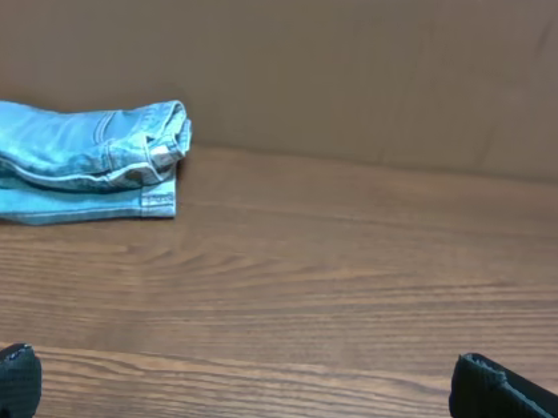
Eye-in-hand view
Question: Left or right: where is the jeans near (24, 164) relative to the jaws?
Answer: Left.

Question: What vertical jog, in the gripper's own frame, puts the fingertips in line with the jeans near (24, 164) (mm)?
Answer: Down by 62 mm.

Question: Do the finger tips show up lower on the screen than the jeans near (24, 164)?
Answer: Yes.

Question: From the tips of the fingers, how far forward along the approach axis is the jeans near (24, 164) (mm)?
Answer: Approximately 318 mm.

